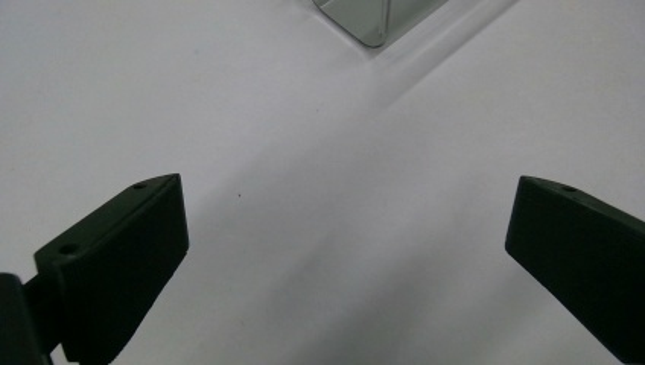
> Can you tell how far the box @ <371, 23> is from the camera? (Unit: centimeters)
17.2 cm.
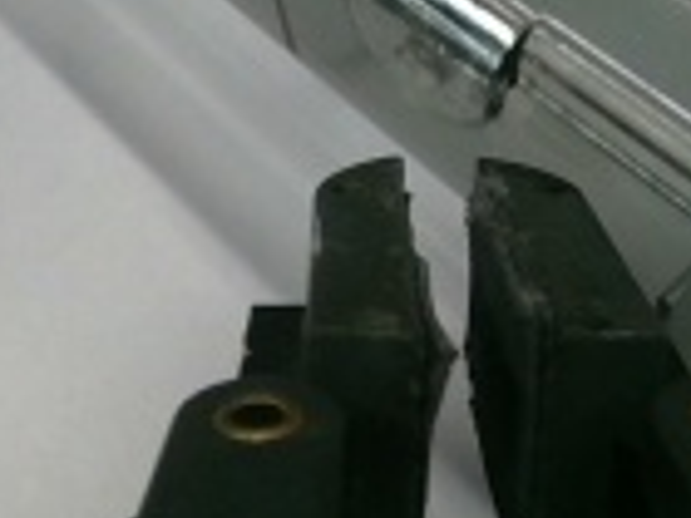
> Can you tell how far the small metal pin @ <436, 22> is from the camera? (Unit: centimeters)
9.6 cm.
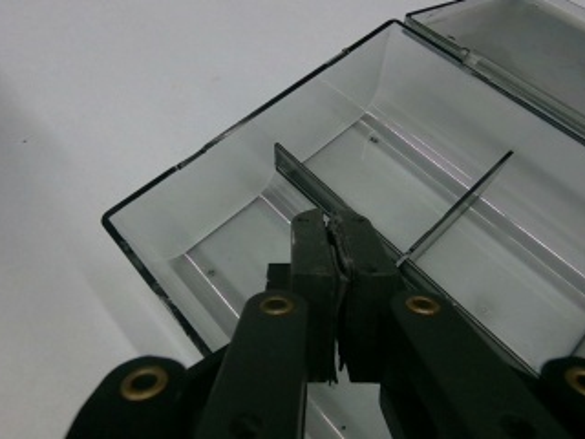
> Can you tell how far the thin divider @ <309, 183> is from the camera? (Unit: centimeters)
14.2 cm.
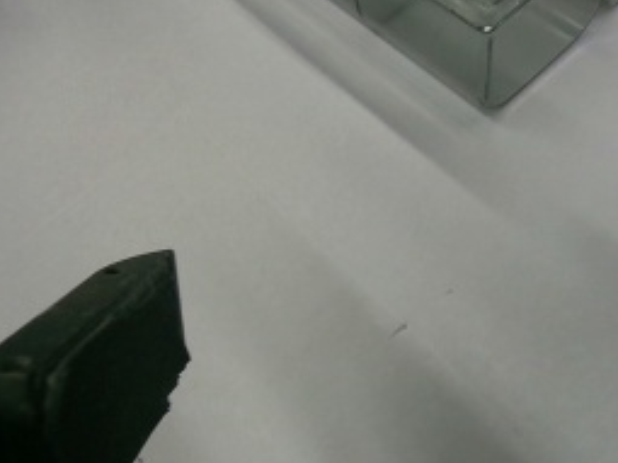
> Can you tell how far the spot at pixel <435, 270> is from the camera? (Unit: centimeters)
15.9 cm.
